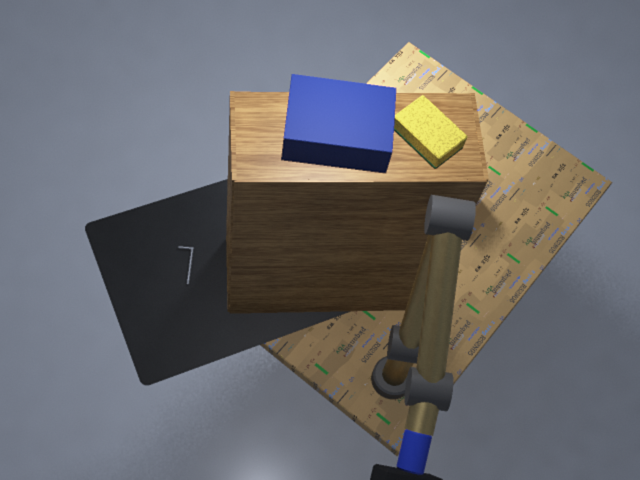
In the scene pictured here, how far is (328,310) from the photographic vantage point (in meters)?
1.958

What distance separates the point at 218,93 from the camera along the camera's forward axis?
3.053 meters

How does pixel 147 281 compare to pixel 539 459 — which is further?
pixel 539 459

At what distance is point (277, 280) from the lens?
181.5cm

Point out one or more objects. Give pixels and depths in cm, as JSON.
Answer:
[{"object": "sponge", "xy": [429, 132], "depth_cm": 152.2}]

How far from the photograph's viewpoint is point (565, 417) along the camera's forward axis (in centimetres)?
266.9

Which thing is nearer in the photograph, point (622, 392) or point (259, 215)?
point (259, 215)

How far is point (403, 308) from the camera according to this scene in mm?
1973

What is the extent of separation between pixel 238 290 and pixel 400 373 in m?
0.344

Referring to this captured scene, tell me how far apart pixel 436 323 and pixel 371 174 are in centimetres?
25.4

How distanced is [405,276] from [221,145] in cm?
127.4

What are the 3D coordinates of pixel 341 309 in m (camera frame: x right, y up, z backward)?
(0.043, -0.141, -1.957)

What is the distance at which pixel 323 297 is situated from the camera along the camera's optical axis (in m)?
1.898

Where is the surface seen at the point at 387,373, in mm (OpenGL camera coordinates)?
(128, -253, -1836)

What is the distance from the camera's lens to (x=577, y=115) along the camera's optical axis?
315.1cm

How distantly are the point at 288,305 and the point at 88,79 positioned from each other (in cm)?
143.6

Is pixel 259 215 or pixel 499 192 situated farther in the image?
pixel 499 192

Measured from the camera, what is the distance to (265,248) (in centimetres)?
169.3
